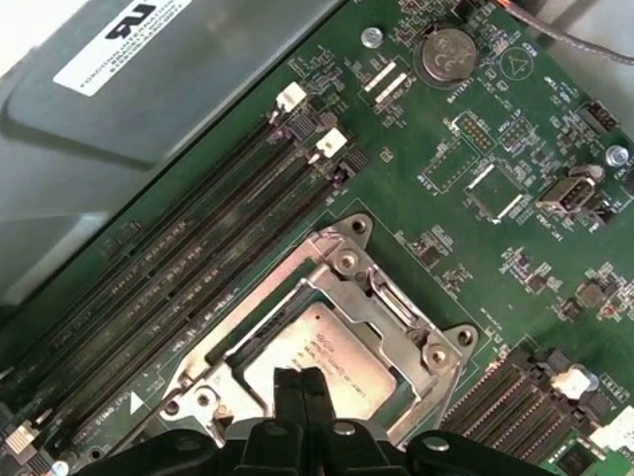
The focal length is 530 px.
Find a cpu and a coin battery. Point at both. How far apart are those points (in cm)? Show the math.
Cpu: pixel (342, 357), depth ≈ 18.2 cm
Coin battery: pixel (447, 55), depth ≈ 18.9 cm
Difference in the image plane ≈ 11.2 cm
Depth difference = 18.9 - 18.2 = 0.7 cm
Total distance = √(difference in the image plane² + depth difference²) = √(11.2² + 0.7²) = 11.2 cm
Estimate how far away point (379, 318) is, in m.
0.18
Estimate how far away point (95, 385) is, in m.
0.19
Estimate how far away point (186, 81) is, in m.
0.13
